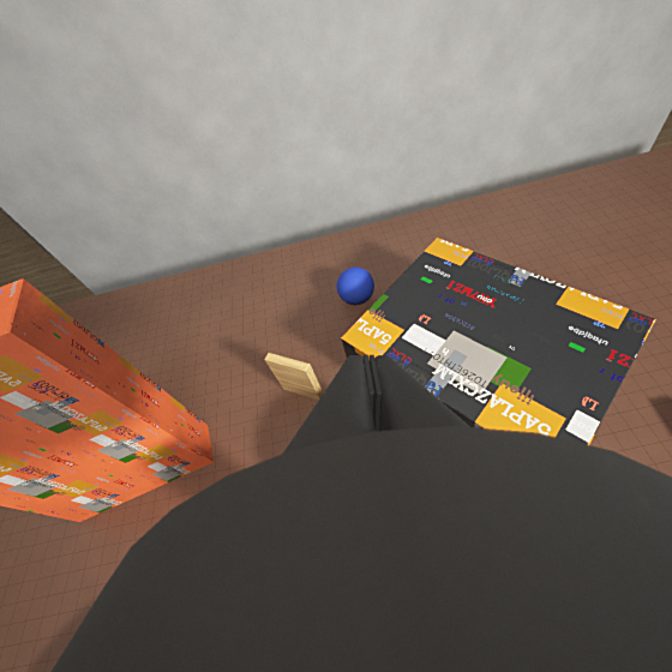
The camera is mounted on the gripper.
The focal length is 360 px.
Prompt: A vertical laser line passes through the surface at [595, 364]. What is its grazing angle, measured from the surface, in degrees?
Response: 90

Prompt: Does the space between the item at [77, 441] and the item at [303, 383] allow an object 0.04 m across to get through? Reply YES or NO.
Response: YES

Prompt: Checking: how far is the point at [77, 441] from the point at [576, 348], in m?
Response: 0.36

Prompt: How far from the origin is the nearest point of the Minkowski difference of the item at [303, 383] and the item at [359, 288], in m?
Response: 0.10

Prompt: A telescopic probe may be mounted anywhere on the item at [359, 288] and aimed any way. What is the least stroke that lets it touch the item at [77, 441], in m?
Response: 0.19

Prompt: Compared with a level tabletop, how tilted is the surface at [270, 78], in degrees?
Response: 90

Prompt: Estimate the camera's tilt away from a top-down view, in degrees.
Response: 37

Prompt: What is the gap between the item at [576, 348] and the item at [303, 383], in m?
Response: 0.04

